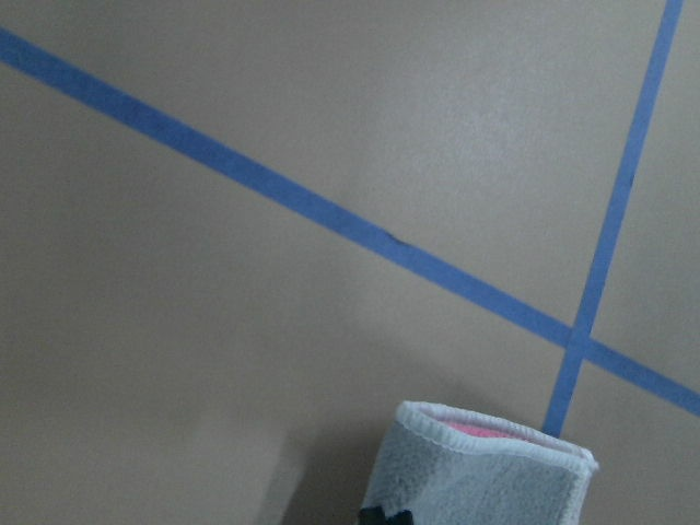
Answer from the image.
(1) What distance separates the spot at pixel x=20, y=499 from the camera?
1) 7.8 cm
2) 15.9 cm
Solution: 2
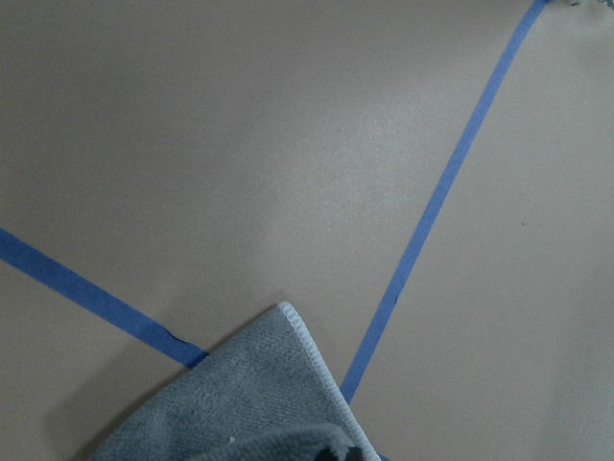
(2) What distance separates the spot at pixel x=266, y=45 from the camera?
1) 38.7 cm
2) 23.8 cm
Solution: 2
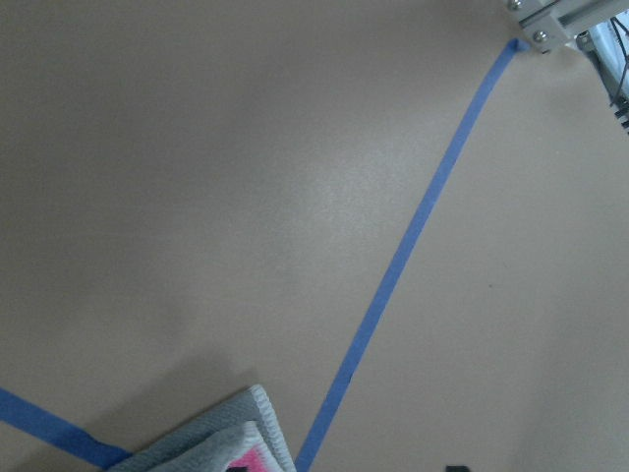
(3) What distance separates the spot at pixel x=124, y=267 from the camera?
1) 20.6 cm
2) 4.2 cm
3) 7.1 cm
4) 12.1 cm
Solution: 1
